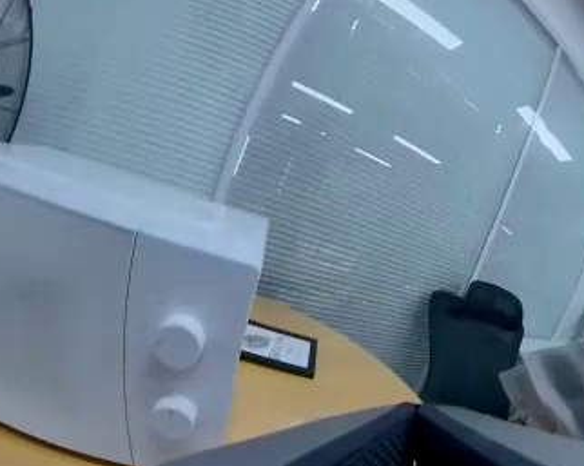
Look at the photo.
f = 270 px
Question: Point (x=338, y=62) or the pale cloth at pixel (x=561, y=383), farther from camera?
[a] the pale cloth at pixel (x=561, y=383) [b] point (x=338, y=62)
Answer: [b] point (x=338, y=62)

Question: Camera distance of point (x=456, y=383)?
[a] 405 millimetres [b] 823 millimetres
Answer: [b] 823 millimetres

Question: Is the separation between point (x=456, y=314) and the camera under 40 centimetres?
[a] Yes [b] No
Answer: [b] No

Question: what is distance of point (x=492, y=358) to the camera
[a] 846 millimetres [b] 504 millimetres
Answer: [a] 846 millimetres

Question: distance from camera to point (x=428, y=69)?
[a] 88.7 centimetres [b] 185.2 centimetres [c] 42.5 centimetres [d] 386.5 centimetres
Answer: [a] 88.7 centimetres

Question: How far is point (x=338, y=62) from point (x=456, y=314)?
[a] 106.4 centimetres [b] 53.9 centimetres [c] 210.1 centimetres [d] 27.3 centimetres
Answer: [a] 106.4 centimetres

